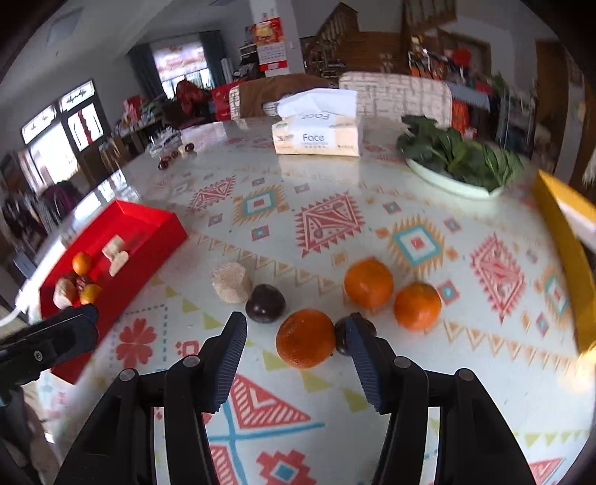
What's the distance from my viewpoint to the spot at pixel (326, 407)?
114 mm
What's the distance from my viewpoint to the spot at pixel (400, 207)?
225 mm
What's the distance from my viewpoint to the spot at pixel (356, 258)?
188 mm
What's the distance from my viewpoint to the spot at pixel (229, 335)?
95 mm
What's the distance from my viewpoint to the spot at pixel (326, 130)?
297 mm
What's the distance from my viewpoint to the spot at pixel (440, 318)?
138 mm
